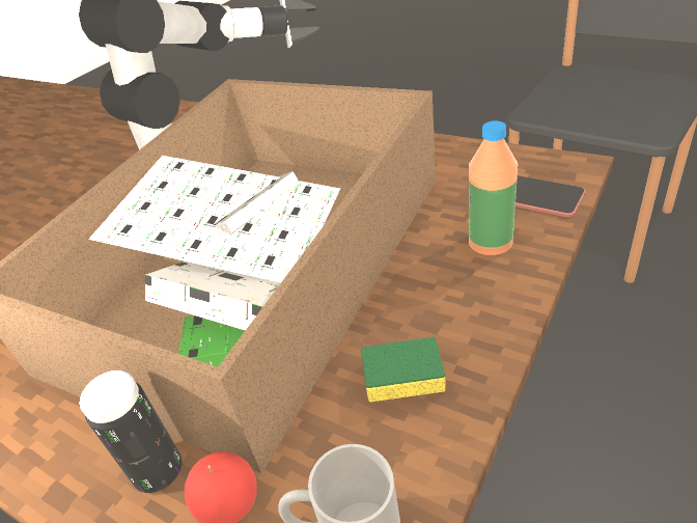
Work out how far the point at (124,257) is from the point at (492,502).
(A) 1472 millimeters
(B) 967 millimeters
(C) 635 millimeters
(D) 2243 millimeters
(B) 967 millimeters
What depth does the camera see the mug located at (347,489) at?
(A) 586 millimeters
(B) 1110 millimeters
(A) 586 millimeters
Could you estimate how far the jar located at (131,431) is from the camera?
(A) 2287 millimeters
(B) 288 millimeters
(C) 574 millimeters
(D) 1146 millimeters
(C) 574 millimeters
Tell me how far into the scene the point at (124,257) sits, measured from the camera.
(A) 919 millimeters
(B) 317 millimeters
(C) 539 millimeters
(A) 919 millimeters
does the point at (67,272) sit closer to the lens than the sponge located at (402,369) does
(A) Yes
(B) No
(B) No
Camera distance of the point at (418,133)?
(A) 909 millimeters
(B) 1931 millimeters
(A) 909 millimeters
